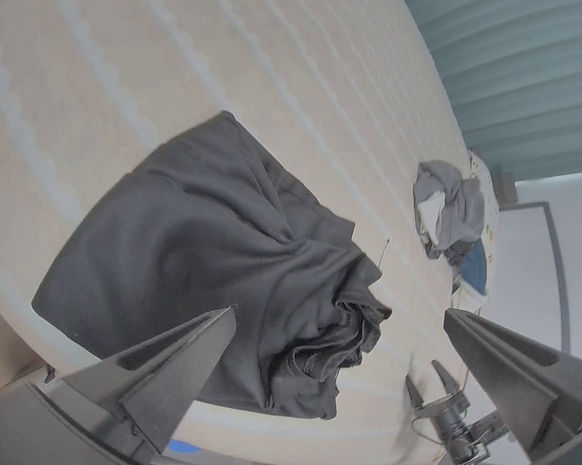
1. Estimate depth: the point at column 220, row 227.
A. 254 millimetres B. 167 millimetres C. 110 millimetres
B. 167 millimetres
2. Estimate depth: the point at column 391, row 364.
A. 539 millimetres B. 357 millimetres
B. 357 millimetres
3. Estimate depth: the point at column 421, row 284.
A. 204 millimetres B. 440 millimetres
B. 440 millimetres
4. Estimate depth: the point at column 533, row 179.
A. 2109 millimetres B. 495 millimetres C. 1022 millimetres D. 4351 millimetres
C. 1022 millimetres
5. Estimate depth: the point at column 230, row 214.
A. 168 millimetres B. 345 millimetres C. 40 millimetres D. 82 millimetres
A. 168 millimetres
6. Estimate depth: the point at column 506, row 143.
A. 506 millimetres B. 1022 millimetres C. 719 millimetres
B. 1022 millimetres
